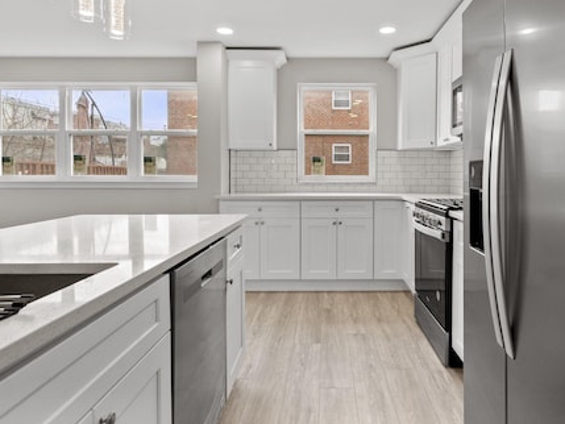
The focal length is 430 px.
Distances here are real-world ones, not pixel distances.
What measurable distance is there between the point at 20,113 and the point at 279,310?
13.4 feet

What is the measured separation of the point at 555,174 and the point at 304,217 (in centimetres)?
348

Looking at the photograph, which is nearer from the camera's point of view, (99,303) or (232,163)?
(99,303)

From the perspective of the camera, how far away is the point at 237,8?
11.4 feet

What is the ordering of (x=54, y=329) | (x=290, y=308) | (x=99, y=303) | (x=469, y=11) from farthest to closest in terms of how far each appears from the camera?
(x=290, y=308)
(x=469, y=11)
(x=99, y=303)
(x=54, y=329)

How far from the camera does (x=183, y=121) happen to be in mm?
5298

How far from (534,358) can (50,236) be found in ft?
5.36

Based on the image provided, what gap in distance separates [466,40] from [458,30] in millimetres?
2162

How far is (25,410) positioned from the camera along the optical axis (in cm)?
71

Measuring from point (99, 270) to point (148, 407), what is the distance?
38cm

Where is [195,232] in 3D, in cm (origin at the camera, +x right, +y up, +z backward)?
(-35, -8, -180)

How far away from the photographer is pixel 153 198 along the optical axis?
5.18 m

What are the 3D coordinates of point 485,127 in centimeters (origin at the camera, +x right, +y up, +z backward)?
(65, 27, -129)

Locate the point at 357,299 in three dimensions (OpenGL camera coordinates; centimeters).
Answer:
(74, -84, -414)

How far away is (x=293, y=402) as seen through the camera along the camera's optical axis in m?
2.26

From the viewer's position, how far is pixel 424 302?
3.09 meters

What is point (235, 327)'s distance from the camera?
2.31 metres

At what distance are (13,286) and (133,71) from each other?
4.53 meters

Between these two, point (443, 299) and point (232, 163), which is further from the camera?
point (232, 163)

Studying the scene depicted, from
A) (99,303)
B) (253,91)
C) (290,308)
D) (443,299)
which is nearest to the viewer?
(99,303)

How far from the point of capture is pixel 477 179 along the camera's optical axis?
1.42 meters

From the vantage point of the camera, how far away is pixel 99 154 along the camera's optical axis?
213 inches

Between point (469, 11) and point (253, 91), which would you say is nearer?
point (469, 11)
